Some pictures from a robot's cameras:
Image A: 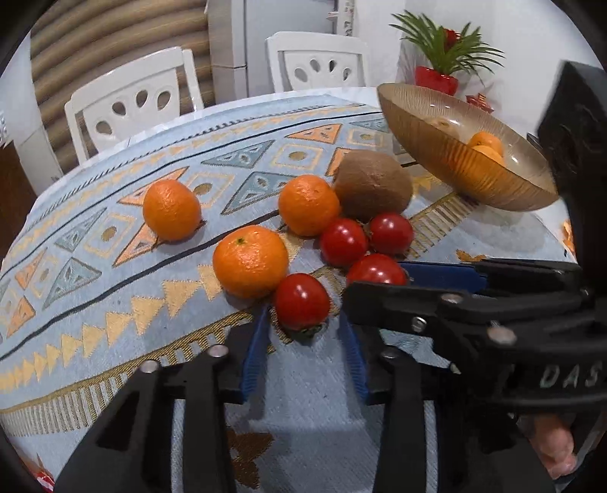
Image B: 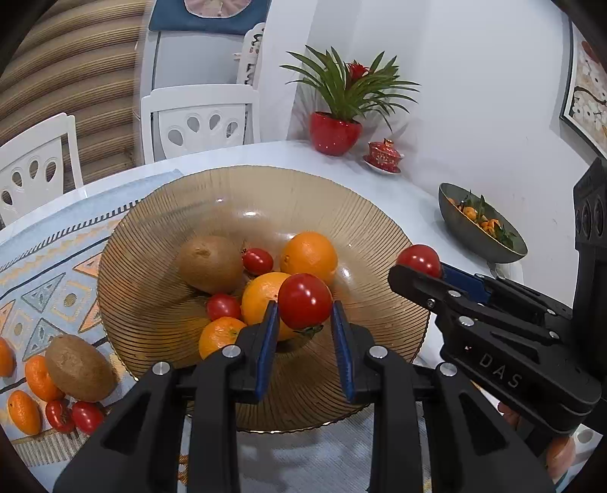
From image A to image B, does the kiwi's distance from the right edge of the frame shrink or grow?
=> Grow.
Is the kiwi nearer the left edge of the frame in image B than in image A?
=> Yes.
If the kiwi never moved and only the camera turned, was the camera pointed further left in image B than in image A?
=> No.
